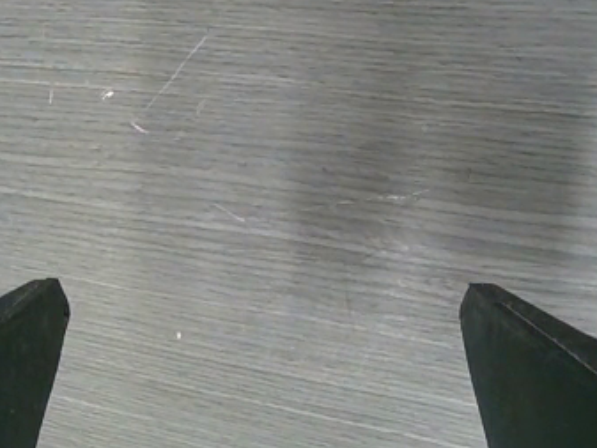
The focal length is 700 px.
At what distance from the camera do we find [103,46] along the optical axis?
0.852 feet

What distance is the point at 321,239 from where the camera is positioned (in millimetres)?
248

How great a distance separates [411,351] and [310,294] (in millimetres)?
40

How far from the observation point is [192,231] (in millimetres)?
261

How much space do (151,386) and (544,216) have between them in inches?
6.35

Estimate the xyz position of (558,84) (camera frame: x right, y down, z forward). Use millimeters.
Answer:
(81, -44, 219)

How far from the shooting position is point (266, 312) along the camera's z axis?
0.846ft

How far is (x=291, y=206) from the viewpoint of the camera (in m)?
0.249

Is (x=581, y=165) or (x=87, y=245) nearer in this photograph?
(x=581, y=165)

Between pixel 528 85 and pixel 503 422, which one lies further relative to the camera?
pixel 528 85

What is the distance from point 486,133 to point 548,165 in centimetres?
2.2

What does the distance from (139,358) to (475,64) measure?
0.551ft

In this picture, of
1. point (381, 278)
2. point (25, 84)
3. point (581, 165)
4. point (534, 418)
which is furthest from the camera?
point (25, 84)

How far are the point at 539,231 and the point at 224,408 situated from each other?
0.133m

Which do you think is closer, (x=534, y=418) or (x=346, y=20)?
(x=534, y=418)

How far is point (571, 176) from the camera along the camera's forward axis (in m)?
0.222

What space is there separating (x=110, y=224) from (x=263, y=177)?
0.066 m

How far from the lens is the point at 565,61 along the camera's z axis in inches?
8.56

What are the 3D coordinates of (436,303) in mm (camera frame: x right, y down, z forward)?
(47, 27, 240)

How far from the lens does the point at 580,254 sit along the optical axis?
8.85 inches

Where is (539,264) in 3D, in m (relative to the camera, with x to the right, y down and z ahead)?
(0.078, 0.013, 0.229)

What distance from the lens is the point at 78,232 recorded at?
0.275 meters

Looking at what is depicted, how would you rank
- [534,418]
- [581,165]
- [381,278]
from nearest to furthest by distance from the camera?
[534,418], [581,165], [381,278]
